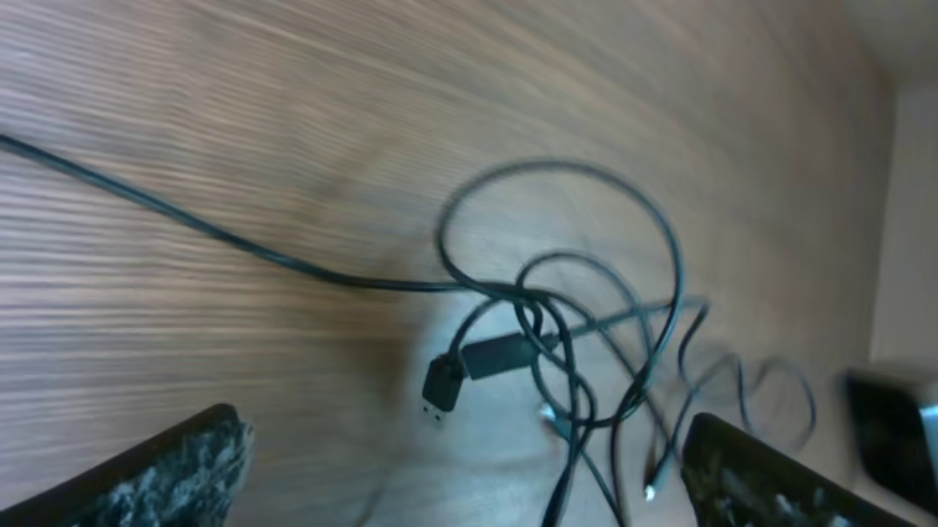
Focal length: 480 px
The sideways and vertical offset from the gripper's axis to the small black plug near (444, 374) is 1 cm left and 7 cm down.
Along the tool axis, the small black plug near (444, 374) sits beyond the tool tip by 10 cm.
